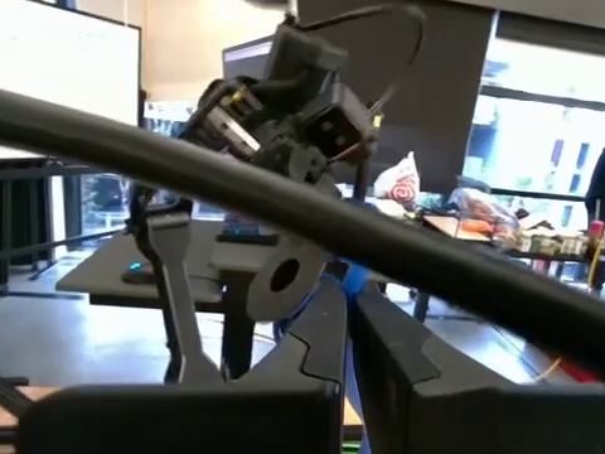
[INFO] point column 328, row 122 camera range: 34 cm
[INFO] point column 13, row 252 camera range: 253 cm
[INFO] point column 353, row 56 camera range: 313 cm
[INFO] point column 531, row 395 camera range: 3 cm
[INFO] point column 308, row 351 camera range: 7 cm
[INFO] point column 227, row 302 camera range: 92 cm
